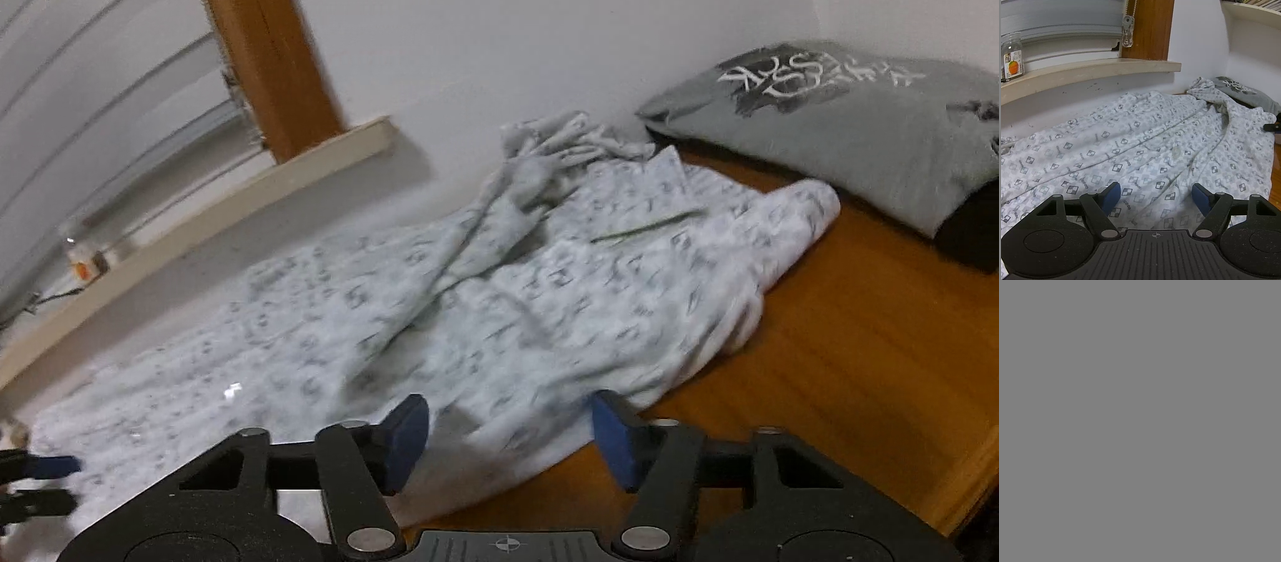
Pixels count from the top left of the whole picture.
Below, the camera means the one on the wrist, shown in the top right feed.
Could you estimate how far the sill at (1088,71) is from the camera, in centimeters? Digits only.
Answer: 25.9
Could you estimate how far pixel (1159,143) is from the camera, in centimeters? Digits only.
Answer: 24.0
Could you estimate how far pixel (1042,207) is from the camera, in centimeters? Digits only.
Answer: 7.6
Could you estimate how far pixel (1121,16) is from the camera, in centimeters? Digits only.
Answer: 34.0
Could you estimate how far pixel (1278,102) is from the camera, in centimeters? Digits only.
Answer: 62.6
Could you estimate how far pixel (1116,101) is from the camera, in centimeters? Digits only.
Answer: 36.1
